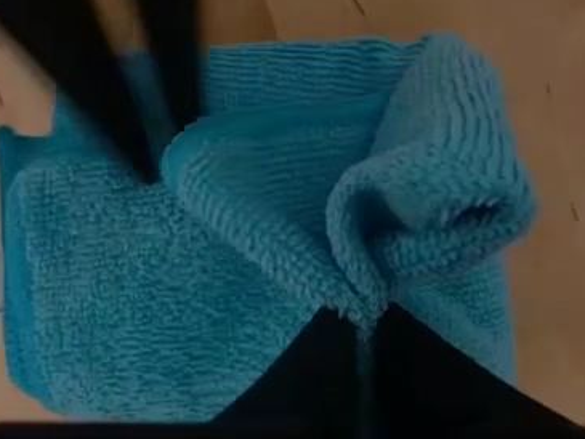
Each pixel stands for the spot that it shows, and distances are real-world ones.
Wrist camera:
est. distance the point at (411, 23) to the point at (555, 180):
6.0cm
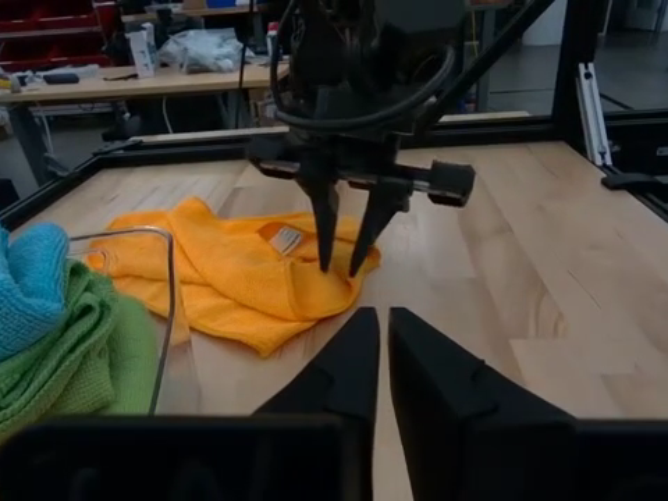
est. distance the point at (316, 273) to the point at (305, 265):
1.3cm
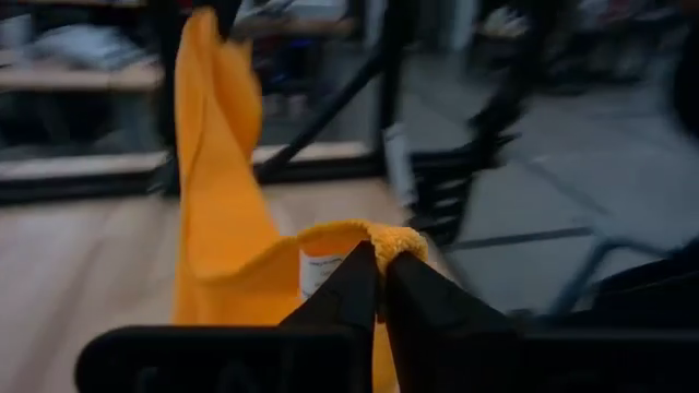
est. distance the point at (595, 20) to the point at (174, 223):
452.5cm
